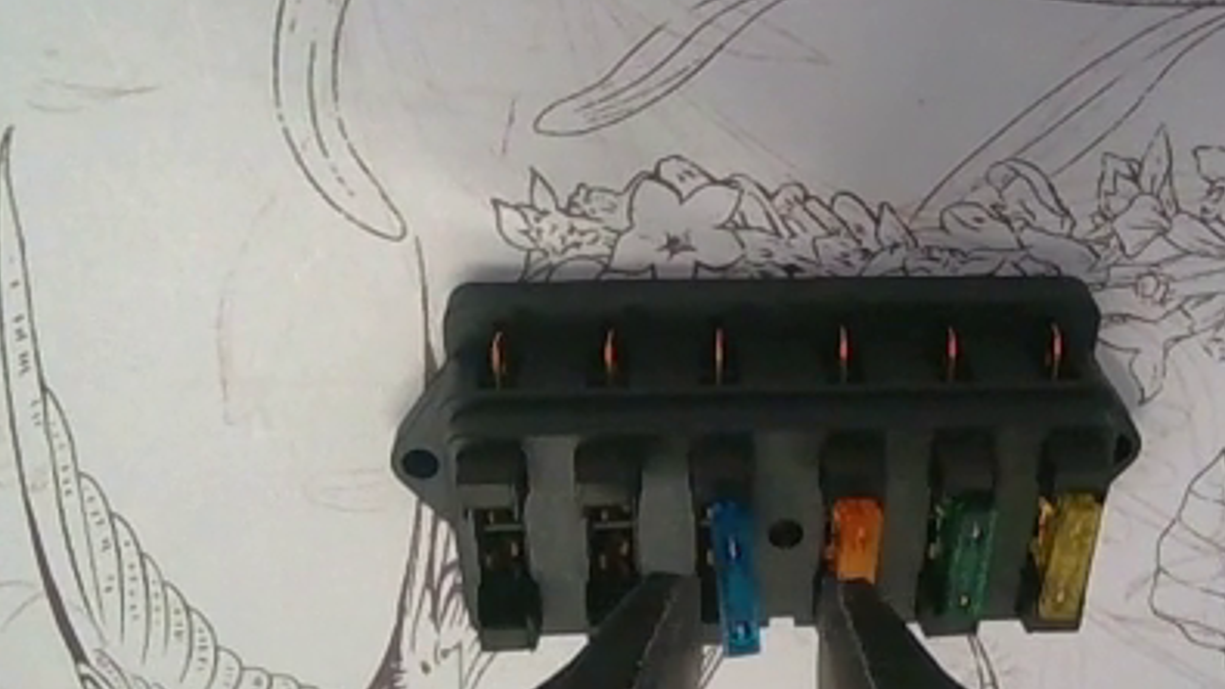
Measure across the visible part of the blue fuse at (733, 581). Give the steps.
Real size ≈ 2.2 cm
Endpoints: (728, 500), (739, 651)
Apparent size = √((739 − 728)² + (651 − 500)²) = 151 px
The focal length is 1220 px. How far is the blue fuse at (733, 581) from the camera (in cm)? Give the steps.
Depth = focal length × real size ÷ apparent size = 1220 × 2.2 ÷ 151 = 17.8 cm
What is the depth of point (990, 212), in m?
0.18
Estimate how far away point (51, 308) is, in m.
0.17
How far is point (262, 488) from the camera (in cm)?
19.2
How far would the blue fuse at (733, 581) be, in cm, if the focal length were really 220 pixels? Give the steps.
Depth = focal length × real size ÷ apparent size = 220 × 2.2 ÷ 151 = 3.2 cm
